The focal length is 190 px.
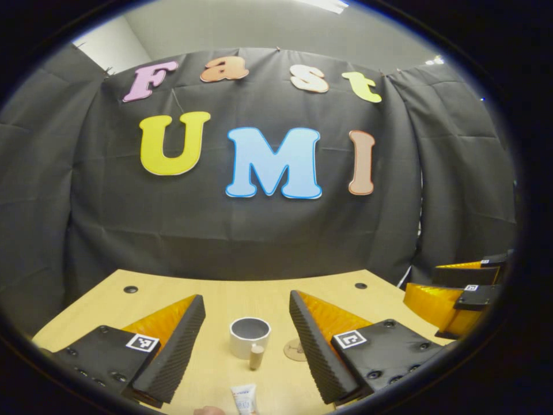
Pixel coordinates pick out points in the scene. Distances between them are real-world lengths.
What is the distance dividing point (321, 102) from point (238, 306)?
98.0cm

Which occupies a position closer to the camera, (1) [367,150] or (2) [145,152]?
(2) [145,152]

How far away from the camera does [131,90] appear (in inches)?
20.65

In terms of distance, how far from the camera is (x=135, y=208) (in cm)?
57.3

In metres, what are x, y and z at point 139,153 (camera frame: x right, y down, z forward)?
(-0.548, -0.265, 0.568)

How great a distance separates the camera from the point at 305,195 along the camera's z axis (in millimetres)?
702

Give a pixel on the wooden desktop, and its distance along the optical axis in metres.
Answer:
[222, 297], 0.533 metres

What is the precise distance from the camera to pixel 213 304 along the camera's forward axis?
0.485 metres

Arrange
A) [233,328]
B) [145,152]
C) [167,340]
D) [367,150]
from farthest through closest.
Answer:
[367,150], [145,152], [233,328], [167,340]

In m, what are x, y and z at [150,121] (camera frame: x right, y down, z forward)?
(-0.515, -0.430, 0.571)

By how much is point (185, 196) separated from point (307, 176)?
0.471 metres

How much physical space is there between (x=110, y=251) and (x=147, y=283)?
27.3 cm

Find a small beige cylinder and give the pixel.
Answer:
(254,355)

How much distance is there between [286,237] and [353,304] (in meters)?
0.392

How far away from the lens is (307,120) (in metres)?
0.701

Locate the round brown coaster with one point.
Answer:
(295, 350)

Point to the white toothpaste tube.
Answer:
(244, 399)

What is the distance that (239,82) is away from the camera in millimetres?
642

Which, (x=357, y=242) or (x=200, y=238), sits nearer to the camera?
(x=200, y=238)

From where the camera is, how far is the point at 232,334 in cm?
27.6

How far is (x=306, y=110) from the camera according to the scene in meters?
0.700
